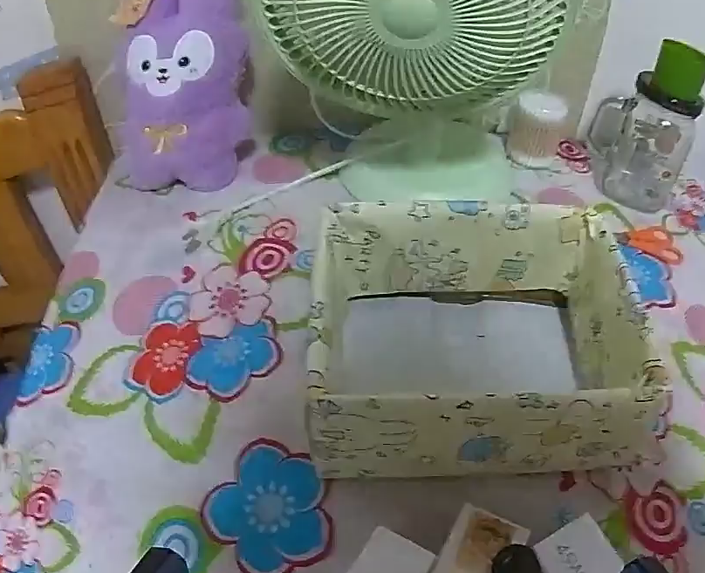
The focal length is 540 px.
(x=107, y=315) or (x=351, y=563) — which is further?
(x=107, y=315)

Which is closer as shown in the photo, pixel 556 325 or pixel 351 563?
pixel 351 563

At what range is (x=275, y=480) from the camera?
32.3 centimetres

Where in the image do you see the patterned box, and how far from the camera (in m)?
[482, 426], 0.262 m

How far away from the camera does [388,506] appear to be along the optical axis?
31.0 centimetres

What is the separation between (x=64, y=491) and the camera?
0.32 meters

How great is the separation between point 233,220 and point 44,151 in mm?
266

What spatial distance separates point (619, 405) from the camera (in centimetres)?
25.0

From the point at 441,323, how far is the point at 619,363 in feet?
0.45

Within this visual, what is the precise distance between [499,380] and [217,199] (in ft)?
1.08

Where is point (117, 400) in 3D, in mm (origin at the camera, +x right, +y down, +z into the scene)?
(-177, 78, 367)

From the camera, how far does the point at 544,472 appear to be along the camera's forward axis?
0.31m

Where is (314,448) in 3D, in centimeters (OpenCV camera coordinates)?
(-2.2, 9.0, 28.9)

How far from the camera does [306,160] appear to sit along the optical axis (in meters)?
0.57

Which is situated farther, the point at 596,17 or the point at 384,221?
the point at 596,17

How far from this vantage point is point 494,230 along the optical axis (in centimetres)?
36.2

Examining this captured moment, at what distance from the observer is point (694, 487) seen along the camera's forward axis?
306 millimetres

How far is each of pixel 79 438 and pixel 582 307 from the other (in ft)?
1.24
